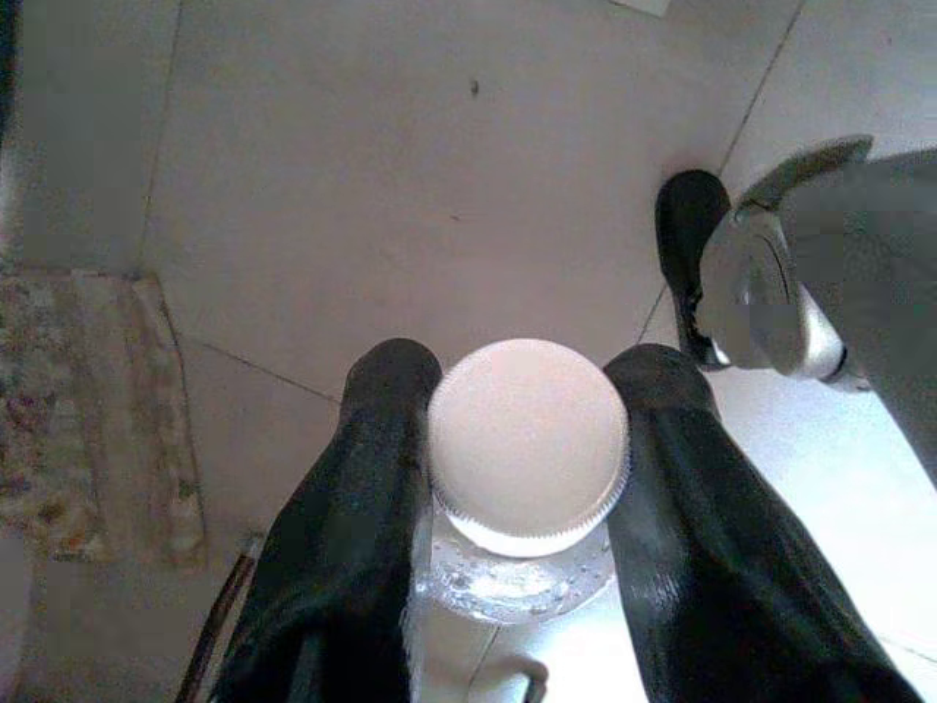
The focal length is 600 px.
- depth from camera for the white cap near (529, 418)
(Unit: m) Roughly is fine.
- 0.08 m
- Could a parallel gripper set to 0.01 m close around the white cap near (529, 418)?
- no
